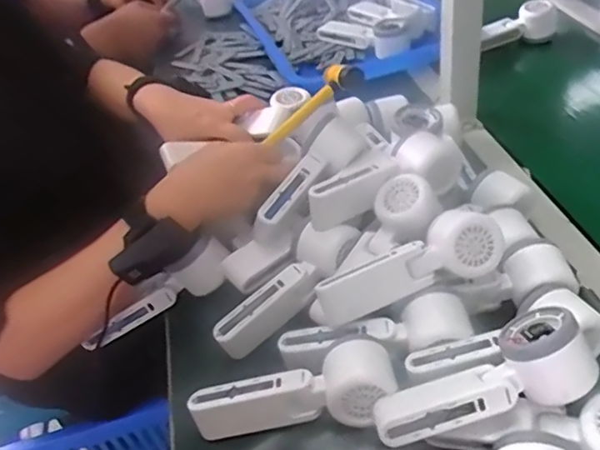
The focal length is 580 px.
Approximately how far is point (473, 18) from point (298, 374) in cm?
48.1

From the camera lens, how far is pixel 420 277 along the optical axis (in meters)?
0.50

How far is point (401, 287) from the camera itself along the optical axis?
50.3 centimetres

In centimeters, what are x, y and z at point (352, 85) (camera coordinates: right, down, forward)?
(7.9, -20.7, 85.5)

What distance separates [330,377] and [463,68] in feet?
1.49

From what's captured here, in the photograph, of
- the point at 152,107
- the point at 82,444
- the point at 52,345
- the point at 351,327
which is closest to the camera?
the point at 351,327

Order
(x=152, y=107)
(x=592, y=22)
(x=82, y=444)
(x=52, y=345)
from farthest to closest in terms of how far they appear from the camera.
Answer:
1. (x=592, y=22)
2. (x=82, y=444)
3. (x=152, y=107)
4. (x=52, y=345)

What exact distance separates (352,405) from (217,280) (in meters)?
0.20

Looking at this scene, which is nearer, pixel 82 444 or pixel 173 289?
pixel 173 289

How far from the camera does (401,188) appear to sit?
0.54 m

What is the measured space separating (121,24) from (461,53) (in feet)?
1.86

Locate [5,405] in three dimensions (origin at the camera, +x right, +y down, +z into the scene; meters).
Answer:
(-0.431, 0.265, 0.876)

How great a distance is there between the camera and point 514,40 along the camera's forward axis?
92.7 cm

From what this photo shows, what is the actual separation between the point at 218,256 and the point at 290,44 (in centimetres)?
50.5

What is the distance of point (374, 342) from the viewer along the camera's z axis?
1.584ft

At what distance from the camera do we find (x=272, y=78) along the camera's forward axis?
3.003 ft

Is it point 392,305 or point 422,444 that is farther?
point 392,305

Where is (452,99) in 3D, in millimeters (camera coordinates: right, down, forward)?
(197, -162, 738)

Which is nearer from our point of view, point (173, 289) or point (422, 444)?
point (422, 444)

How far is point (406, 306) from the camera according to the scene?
502 millimetres

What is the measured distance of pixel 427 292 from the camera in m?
0.51

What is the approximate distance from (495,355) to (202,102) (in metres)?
0.40

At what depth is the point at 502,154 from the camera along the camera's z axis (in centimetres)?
70.9
